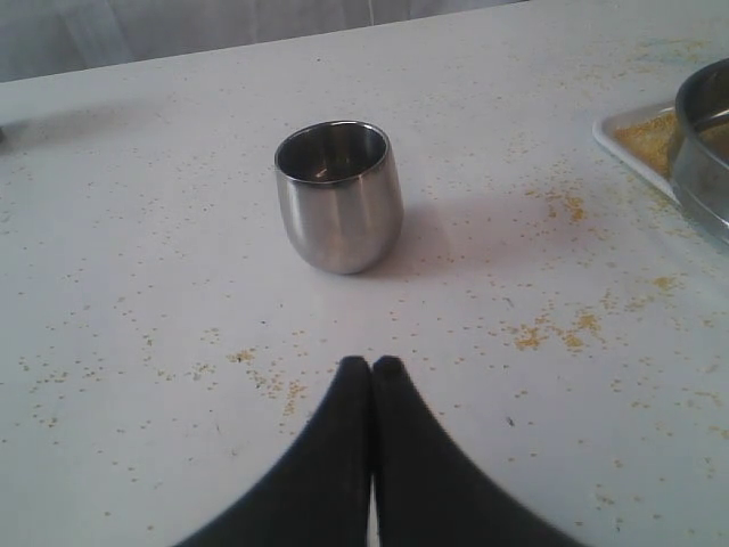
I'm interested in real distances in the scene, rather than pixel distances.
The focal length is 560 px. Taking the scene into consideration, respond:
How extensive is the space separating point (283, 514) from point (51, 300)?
359mm

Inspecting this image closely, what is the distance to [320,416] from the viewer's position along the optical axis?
9.0 centimetres

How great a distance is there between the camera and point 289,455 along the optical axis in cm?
8.0

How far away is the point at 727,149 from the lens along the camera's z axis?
0.40 m

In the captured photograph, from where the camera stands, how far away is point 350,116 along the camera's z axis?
1.669 ft

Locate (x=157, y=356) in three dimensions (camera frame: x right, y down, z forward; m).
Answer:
(-0.117, 0.061, 0.322)

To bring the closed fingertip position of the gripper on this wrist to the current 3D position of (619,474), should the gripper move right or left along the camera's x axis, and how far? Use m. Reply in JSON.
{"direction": "right", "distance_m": 0.108}

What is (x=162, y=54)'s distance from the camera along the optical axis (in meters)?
0.77

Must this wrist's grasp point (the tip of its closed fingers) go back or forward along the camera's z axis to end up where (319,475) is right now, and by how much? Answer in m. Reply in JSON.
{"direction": "back", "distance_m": 0.046}

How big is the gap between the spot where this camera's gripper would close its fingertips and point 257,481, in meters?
0.17

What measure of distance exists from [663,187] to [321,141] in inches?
8.99

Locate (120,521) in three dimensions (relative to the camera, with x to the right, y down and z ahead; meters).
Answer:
(-0.108, 0.122, 0.253)

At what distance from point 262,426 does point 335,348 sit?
0.187 feet

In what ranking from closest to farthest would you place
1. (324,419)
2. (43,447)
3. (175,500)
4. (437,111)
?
(324,419) < (175,500) < (43,447) < (437,111)

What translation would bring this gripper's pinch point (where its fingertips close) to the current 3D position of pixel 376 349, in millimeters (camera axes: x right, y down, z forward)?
(6, 23, 186)

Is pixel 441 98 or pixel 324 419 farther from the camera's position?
pixel 441 98

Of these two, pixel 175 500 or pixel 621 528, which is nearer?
pixel 621 528

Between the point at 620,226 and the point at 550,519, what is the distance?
0.20m

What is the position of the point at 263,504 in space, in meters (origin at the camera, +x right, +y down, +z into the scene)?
(-0.012, 0.030, 0.067)

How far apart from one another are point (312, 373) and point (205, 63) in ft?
1.56

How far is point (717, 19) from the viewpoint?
579mm

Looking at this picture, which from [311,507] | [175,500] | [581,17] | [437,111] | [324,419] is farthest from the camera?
[581,17]

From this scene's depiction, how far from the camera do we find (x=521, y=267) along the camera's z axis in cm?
34.0

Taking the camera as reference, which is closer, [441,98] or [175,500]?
[175,500]

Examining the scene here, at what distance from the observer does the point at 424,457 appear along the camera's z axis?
0.258ft

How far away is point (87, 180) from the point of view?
0.47 meters

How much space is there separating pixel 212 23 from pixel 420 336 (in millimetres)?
603
